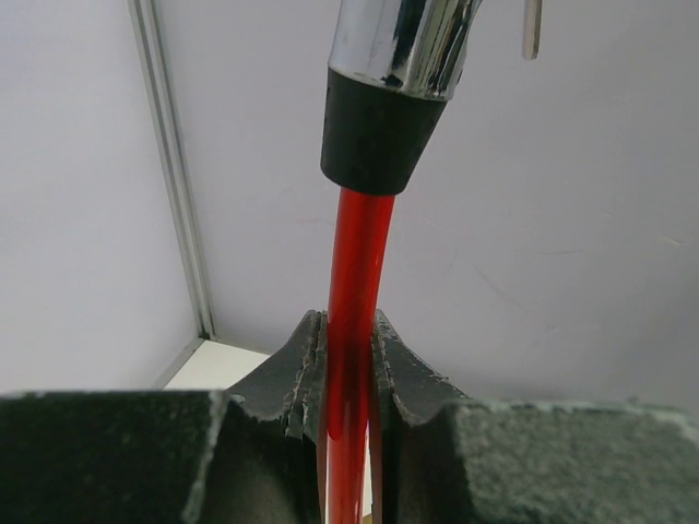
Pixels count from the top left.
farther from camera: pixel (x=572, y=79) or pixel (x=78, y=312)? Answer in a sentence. Pixel (x=78, y=312) is deeper.
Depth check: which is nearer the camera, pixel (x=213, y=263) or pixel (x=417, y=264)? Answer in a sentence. It's pixel (x=417, y=264).
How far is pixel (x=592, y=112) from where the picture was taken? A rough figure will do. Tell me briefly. Close to 515 mm.
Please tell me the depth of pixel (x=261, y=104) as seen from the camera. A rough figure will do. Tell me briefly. 635 mm or so.
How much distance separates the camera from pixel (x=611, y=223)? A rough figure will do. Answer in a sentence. Pixel (x=611, y=223) sits about 576 mm away.
